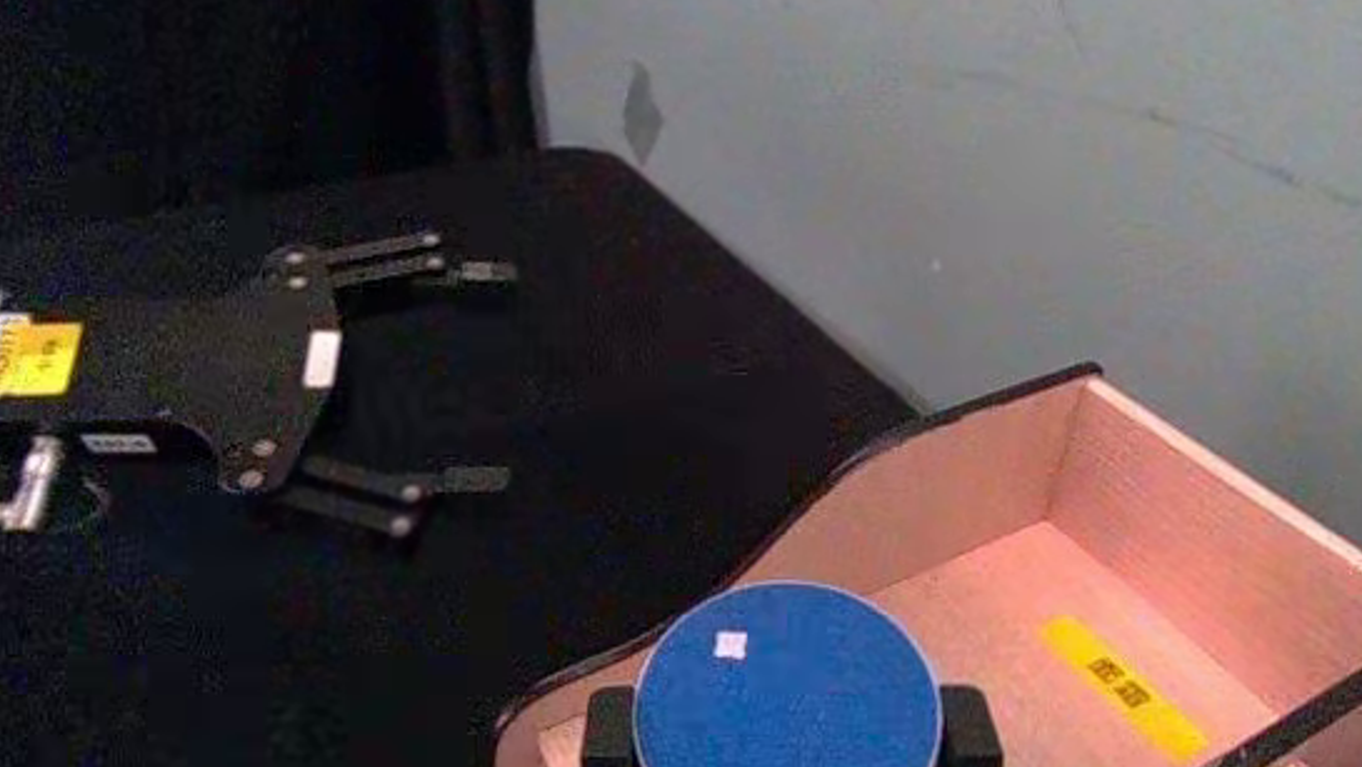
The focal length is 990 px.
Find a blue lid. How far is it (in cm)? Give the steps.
Location: (785, 718)
Edge pixels: (633, 720), (940, 720)
Apparent size = 940 - 633 = 307 px
True size: about 4.6 cm
Depth = focal length * true size / apparent size = 990 * 4.6 / 307 = 14.8 cm
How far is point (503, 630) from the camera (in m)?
0.383
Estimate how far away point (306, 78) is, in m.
0.808
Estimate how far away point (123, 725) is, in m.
0.343
